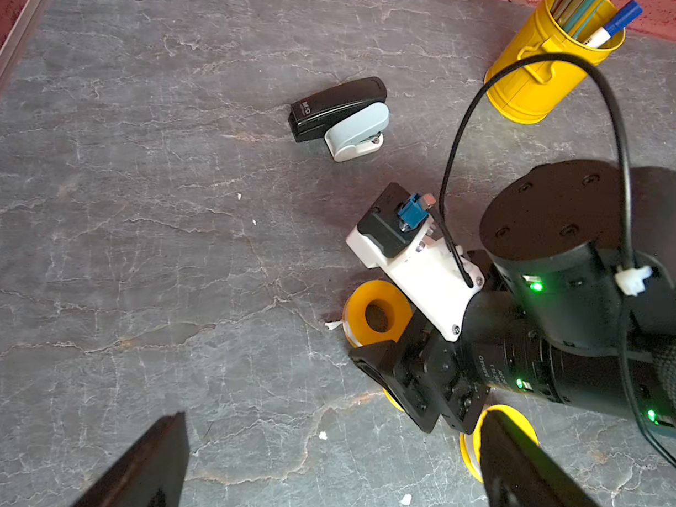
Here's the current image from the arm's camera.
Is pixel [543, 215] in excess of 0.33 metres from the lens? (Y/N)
N
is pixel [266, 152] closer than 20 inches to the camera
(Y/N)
Y
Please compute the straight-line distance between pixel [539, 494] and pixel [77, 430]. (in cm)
about 31.5 centimetres
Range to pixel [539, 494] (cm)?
about 7.4 centimetres
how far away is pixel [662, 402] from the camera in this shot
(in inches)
about 6.6 inches
